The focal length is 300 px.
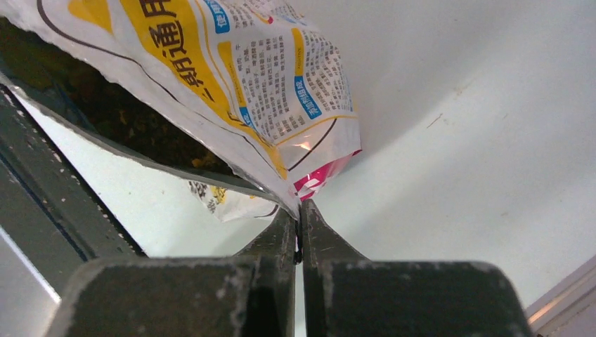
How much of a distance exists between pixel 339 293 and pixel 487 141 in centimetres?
40.2

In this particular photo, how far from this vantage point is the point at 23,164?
39.7cm

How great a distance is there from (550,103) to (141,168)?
0.513 m

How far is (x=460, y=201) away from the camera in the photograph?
1.204ft

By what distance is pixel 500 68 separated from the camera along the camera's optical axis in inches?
14.27

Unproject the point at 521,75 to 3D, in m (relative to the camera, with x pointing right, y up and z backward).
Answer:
(0.266, 0.113, -0.361)

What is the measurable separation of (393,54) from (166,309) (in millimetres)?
393

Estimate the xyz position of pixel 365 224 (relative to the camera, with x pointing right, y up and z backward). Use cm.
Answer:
(8.0, -6.9, -37.4)

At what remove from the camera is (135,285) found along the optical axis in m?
0.033

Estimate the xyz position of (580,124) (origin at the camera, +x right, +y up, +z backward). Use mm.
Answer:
(335, 53, -358)

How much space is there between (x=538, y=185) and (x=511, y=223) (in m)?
0.056

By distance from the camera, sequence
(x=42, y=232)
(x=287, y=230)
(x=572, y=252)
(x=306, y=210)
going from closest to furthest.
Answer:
(x=287, y=230)
(x=306, y=210)
(x=572, y=252)
(x=42, y=232)

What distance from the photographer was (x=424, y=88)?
14.47 inches

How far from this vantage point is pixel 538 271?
36.3 centimetres

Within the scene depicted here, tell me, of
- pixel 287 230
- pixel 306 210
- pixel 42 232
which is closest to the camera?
pixel 287 230

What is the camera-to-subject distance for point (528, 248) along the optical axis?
363 millimetres

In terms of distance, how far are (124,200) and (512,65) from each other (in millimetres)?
513

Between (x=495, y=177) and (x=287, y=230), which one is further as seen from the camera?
(x=495, y=177)

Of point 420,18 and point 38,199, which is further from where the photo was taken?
point 38,199

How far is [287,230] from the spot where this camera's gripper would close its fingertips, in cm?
4.7

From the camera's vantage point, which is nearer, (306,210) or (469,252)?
(306,210)

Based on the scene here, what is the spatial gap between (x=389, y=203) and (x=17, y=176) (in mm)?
487

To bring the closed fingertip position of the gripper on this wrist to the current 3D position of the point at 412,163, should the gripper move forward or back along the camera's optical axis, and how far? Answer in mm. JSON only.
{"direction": "forward", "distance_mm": 220}

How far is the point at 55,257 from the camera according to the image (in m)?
0.393

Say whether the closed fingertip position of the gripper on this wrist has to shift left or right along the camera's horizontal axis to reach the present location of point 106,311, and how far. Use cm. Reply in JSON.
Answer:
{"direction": "left", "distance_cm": 1.9}

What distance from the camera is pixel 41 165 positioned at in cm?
39.6

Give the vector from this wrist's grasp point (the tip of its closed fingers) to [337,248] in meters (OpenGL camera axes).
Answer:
(0.011, -0.005, 0.064)
